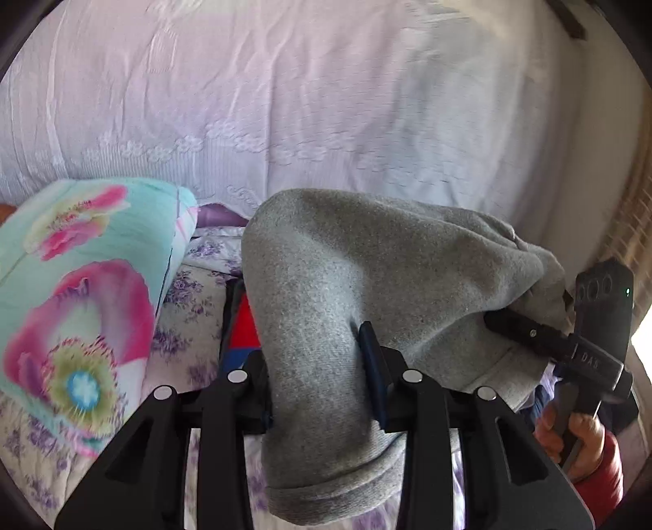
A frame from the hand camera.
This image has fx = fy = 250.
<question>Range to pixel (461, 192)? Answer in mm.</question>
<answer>Somewhere near 463 mm.</answer>
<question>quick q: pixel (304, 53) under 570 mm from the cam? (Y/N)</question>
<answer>Y.</answer>
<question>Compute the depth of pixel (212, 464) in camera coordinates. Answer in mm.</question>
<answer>Estimated at 42 mm.</answer>
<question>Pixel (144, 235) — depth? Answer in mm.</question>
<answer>276 mm from the camera.</answer>
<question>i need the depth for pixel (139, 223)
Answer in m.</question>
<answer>That's 0.279 m.</answer>
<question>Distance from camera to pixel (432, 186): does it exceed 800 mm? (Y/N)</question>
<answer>N.</answer>
